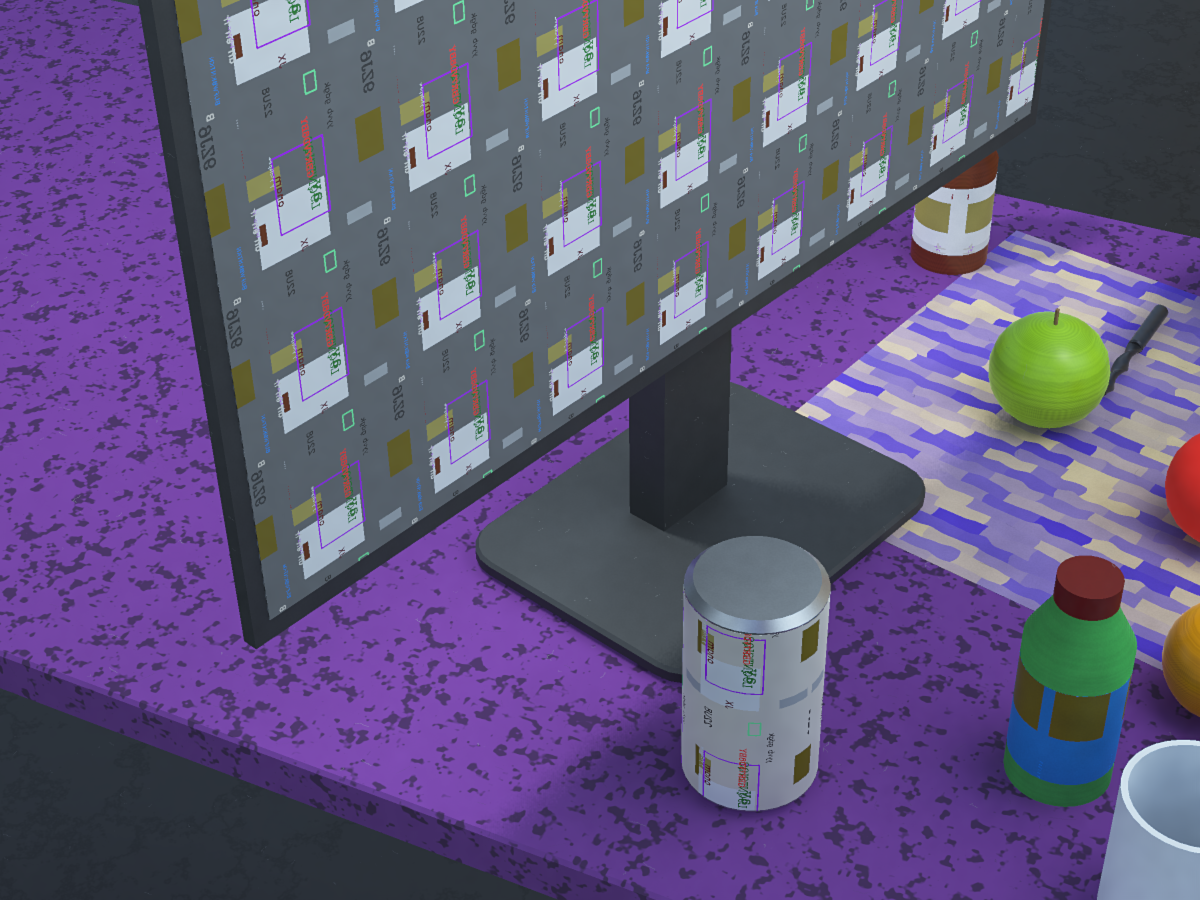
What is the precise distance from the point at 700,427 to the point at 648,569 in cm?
8.2

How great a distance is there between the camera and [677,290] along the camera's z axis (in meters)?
1.004

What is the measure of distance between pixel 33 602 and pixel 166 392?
0.196 metres

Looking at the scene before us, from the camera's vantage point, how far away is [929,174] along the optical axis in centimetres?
115.3

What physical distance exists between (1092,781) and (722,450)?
0.283 metres

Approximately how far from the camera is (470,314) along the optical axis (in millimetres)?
886

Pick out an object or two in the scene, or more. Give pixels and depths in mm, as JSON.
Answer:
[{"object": "can", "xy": [753, 672], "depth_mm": 898}]

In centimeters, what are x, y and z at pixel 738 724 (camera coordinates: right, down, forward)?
(6.3, 12.5, 92.0)

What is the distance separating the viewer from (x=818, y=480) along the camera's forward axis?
114.3cm

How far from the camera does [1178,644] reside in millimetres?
982

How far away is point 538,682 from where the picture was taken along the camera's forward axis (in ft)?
3.382

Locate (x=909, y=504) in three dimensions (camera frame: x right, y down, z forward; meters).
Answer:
(0.172, 0.030, 1.125)

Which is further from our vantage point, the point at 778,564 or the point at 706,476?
the point at 706,476

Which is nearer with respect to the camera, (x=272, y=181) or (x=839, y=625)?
(x=272, y=181)

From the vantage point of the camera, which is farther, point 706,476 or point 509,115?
point 706,476

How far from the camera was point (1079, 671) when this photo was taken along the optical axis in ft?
2.975

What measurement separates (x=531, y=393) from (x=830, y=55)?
24.2 cm

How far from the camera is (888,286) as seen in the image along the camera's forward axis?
1.321 m
